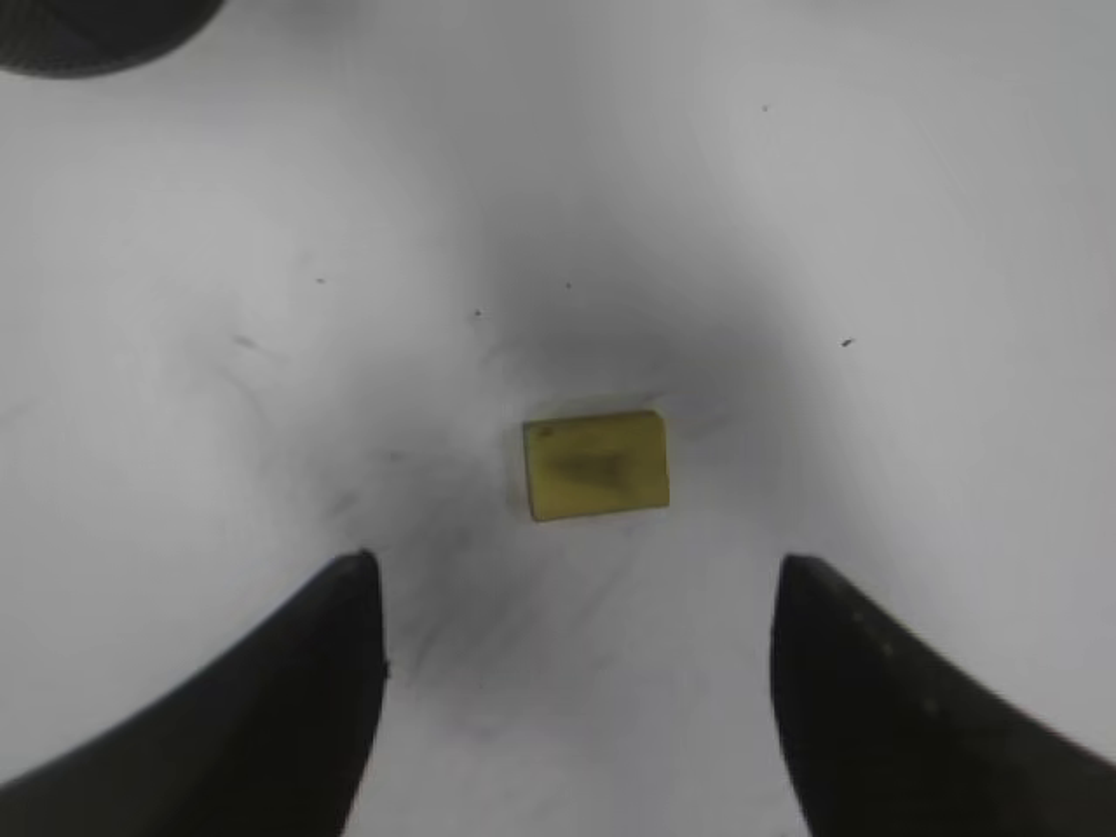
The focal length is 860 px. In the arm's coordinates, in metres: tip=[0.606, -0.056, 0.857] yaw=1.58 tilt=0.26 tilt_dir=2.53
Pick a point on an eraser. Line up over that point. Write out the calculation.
Eraser: pixel (597, 466)
Spot straight below the gripper: (521, 477)
Gap right in the image ~ 0.018 m
Gap up in the image ~ 0.002 m
Image right, in the arm's axes = (cos(yaw), sin(yaw)) = (cos(1.58), sin(1.58)) = (-0.009, 1.000)
Image up, in the arm's axes = (-sin(yaw), cos(yaw)) = (-1.000, -0.009)
Move = gap right * image right + gap up * image up = 0.018 * (-0.009, 1.000) + 0.002 * (-1.000, -0.009) = (-0.002, 0.018) m
Goal = tip + move = (0.606, -0.056) + (-0.002, 0.018) = (0.604, -0.038) m
Distance to move = sqrt((-0.002)**2 + 0.018**2) = 0.018 m
Lined up before the move (within 0.02 m)? 0.018 < 0.02, so yes
